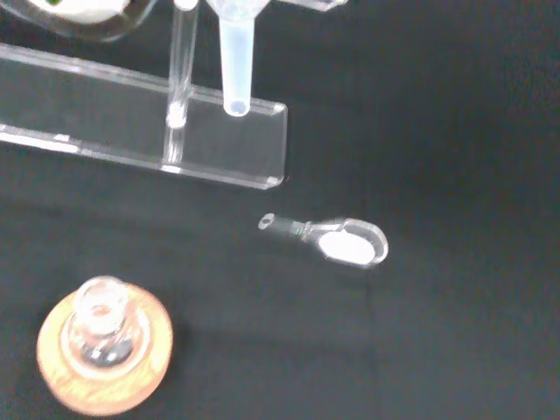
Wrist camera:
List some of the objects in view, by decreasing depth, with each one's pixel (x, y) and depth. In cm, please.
1. clear acrylic rack: [49, 101], 45.5 cm
2. clear glass flask: [349, 241], 44.1 cm
3. round wooden stand: [80, 394], 31.3 cm
4. clear glass flask: [107, 334], 30.4 cm

